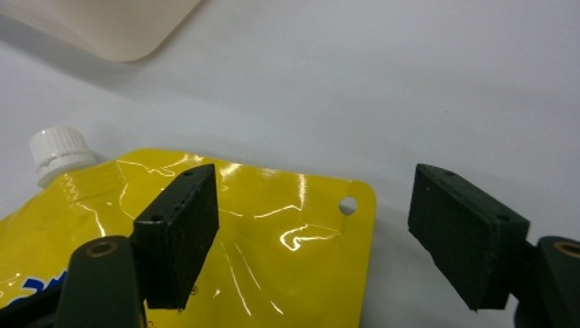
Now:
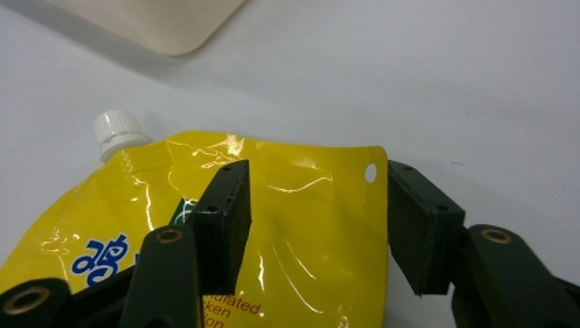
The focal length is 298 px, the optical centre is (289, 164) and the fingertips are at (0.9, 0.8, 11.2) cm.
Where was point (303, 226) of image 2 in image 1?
[269, 253]
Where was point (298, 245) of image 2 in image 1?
[262, 277]
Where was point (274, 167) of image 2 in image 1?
[237, 188]
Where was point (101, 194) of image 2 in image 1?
[41, 225]
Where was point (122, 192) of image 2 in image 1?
[65, 221]
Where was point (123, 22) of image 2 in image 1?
[62, 26]
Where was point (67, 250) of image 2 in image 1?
[1, 292]
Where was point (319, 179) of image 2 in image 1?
[286, 207]
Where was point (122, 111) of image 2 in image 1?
[64, 129]
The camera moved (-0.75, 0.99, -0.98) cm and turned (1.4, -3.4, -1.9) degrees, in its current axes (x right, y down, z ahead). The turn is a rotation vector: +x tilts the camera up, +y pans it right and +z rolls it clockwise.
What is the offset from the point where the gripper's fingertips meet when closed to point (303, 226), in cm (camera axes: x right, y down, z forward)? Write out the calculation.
Match in image 1: (269, 253)
Lens distortion: small
Without the rotation = (269, 253) rotated by (-1.4, 3.4, 1.9) degrees = (284, 260)
Shift in y = 260 − 226 = 34 px
Pixels from centre = 260 − 164 = 96 px
Depth = (focal length × move down − pixels from centre × move ahead) ÷ shift = (298 × 0.99 − 96 × (-0.98)) ÷ 34 = (295.02 − (-94.08)) ÷ 34 = 389.1 ÷ 34 = 11.4 cm
Right of the camera = (x − centre x) × depth ÷ focal length = (303 − 289) × 11.4 ÷ 298 = 0.5 cm
Down from the camera = (y − centre y) × depth ÷ focal length = (226 − 164) × 11.4 ÷ 298 = 2.4 cm
From the fingertips = (right, down, depth) − fingertips = (0.5, 2.4, 11.4) − (0.9, 0.8, 11.2) = (-0.4, 1.6, 0.2) cm
Between the fingers? maybe
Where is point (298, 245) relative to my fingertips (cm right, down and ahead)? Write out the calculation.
Match in image 1: (262, 277)
Lens distortion: small
Without the rotation = (262, 277) rotated by (-1.4, 3.4, 1.9) degrees = (276, 284)
Shift in y = 284 − 245 = 39 px
Pixels from centre = 284 − 164 = 120 px
Depth = (focal length × move down − pixels from centre × move ahead) ÷ shift = (298 × 0.99 − 120 × (-0.98)) ÷ 39 = (295.02 − (-117.6)) ÷ 39 = 412.62 ÷ 39 = 10.6 cm
Right of the camera = (x − centre x) × depth ÷ focal length = (298 − 289) × 10.6 ÷ 298 = 0.3 cm
Down from the camera = (y − centre y) × depth ÷ focal length = (245 − 164) × 10.6 ÷ 298 = 2.9 cm
From the fingertips = (right, down, depth) − fingertips = (0.3, 2.9, 10.6) − (0.9, 0.8, 11.2) = (-0.6, 2.1, -0.6) cm
Between the fingers? maybe
